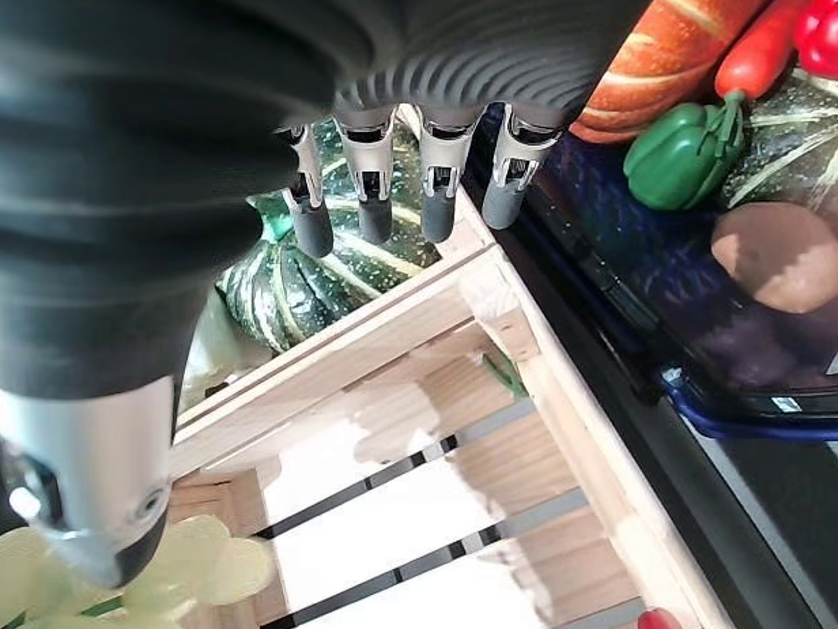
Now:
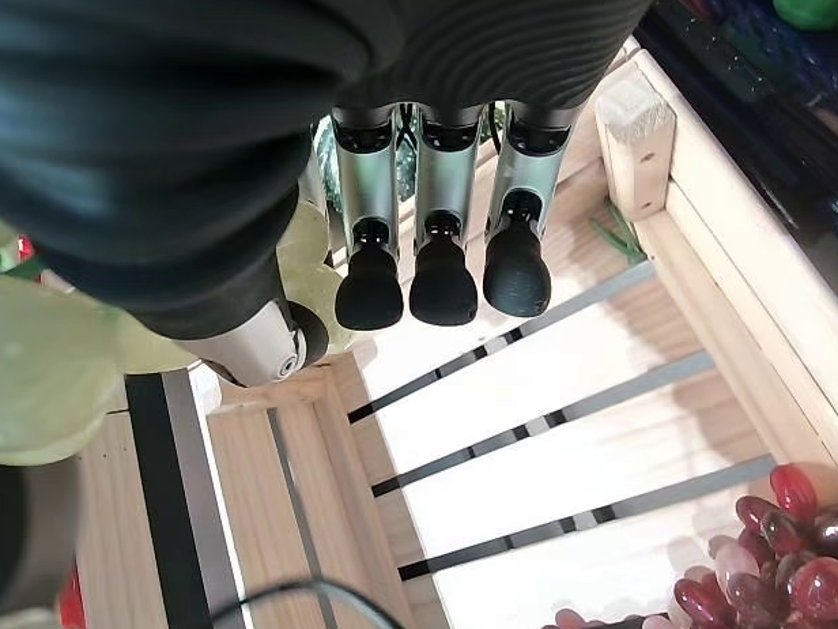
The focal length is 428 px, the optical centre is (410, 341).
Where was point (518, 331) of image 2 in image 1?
[421, 455]
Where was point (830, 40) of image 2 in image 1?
[673, 220]
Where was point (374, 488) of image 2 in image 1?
[263, 628]
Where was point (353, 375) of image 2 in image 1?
[253, 494]
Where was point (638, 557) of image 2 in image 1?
out of view
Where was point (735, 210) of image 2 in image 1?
[573, 384]
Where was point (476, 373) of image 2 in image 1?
[378, 498]
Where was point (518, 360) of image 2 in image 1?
[419, 486]
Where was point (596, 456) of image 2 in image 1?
[490, 593]
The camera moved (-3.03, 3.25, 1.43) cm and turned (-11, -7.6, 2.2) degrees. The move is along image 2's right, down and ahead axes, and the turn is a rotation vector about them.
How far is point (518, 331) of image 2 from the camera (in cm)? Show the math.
In image 1: (421, 455)
Lens distortion: small
Corrected for the turn = (421, 455) rotated by (11, 7.6, -2.2) degrees = (480, 370)
Parallax in y = 370 - 331 = 39 px
Pixels from centre = 370 - 341 = 29 px
Depth = (focal length × move down - pixels from centre × move ahead) / parallax = (428 × 3.25 - 29 × 1.43) / 39 = (1391 - 41.47) / 39 = 1349.53 / 39 = 34.6 cm
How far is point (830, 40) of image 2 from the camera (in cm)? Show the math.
In image 1: (673, 220)
Lens distortion: too large to triangulate
Estimated depth ≈ 28.2 cm
